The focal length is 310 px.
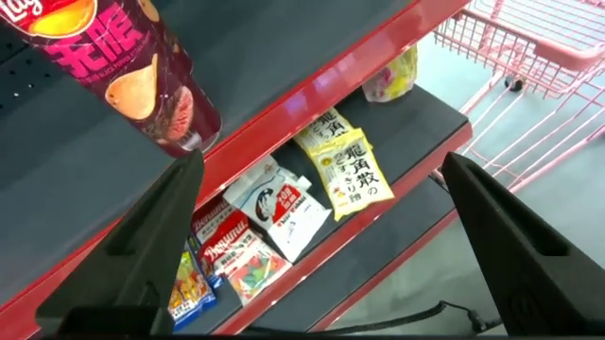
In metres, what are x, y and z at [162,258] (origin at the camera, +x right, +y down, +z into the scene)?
(-0.039, 0.023, 0.088)

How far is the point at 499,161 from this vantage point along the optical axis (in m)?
1.118

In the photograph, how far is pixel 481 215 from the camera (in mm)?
104

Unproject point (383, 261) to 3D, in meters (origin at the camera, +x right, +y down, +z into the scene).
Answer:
(0.260, 0.267, 0.995)

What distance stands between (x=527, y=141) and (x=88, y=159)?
1.314 meters

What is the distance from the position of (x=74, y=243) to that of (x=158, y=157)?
10.8 centimetres

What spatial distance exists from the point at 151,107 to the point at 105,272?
0.652 feet

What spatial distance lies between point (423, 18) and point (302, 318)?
894 mm

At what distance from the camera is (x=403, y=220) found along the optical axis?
3.385 ft

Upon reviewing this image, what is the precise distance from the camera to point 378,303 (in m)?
1.053

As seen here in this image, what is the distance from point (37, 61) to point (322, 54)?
1.327 ft

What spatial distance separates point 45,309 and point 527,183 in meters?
1.342

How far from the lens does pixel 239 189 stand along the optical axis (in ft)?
2.303

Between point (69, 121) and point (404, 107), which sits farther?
point (404, 107)

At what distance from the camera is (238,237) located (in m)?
0.664

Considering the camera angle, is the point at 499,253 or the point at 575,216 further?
the point at 575,216

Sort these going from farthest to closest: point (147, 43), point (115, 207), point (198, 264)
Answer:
1. point (198, 264)
2. point (115, 207)
3. point (147, 43)

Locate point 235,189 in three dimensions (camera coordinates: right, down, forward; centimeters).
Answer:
(-14.7, 2.7, 70.2)

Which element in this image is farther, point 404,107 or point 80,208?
point 404,107

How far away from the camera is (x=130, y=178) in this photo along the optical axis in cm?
30.8

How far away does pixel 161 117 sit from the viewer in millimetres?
251

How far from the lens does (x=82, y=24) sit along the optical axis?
184 mm

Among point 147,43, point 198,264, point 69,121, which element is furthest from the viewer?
point 198,264
